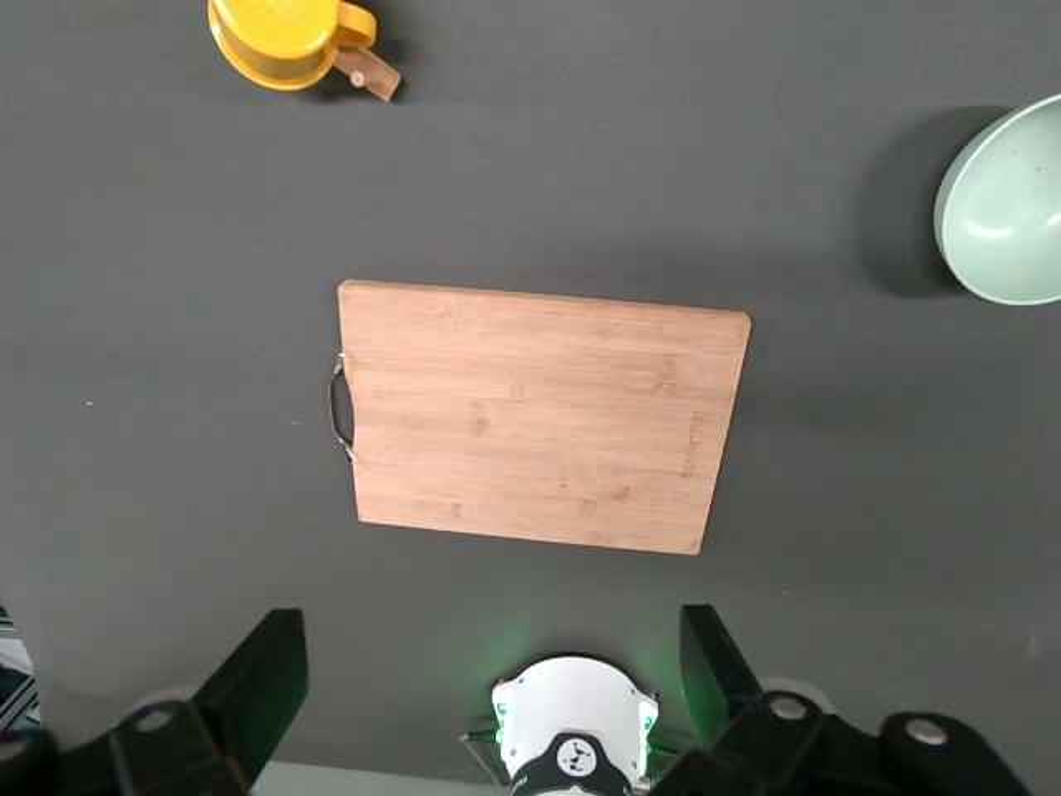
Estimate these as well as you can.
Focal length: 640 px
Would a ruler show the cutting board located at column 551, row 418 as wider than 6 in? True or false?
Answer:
true
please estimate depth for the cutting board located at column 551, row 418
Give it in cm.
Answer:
55.6
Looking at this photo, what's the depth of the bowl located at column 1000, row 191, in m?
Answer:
0.451
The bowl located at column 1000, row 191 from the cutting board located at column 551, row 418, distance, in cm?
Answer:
37.1
